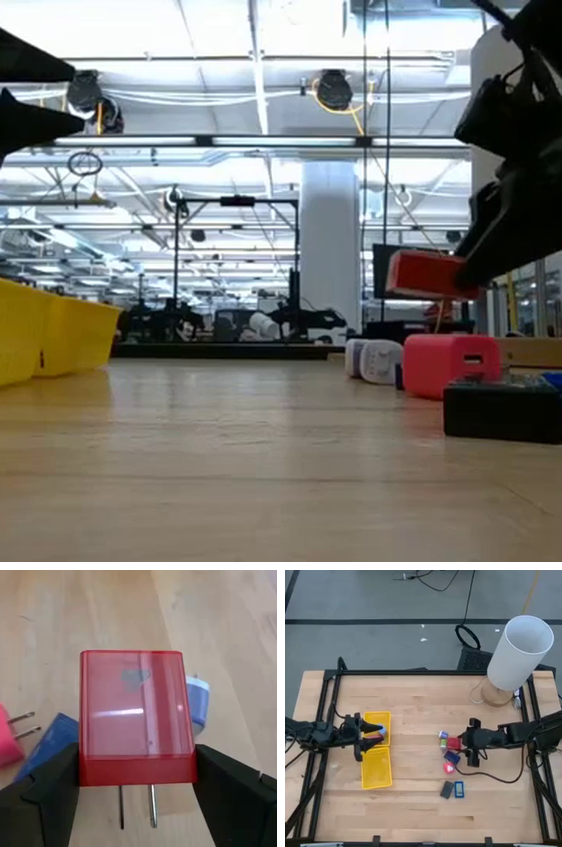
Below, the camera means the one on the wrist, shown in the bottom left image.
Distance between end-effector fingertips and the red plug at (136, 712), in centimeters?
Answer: 2.1 centimeters
